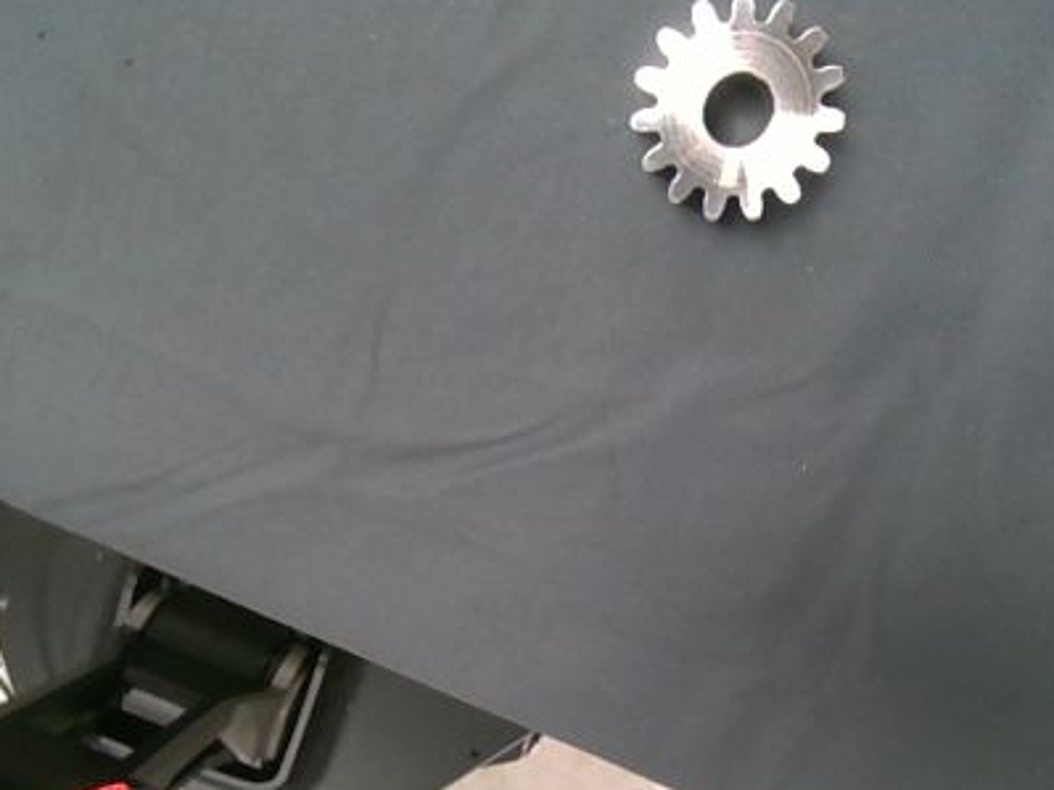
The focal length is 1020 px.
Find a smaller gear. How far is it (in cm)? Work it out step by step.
Pixel: (754, 46)
Edge pixels: (661, 66), (819, 145)
Apparent size = √((819 − 661)² + (145 − 66)²) = 177 px
Physical size ≈ 4.4 cm
Depth = focal length × physical size ÷ apparent size = 1020 × 4.4 ÷ 177 = 25.4 cm
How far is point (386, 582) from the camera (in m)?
0.327
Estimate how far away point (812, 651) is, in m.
0.321
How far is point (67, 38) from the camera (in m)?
0.281
